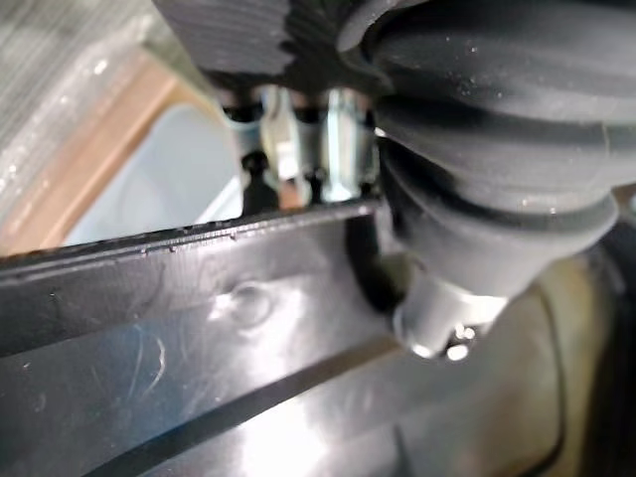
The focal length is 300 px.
Which is nearer to the camera, would you say: pixel 440,262 or pixel 28,39? Answer: pixel 440,262
Which is nearer to the camera, would you say: pixel 346,430 or pixel 289,49? Answer: pixel 289,49
Tell me the distance from the viewpoint to pixel 257,364. (Unit: centimetres) A rough figure will do. Digits only. Answer: 9
Is pixel 325,319 out past 5 centimeters from the camera? Answer: Yes
distance from camera to pixel 215,352? (Unit: centimetres) A rough figure will do. Digits only. Answer: 8
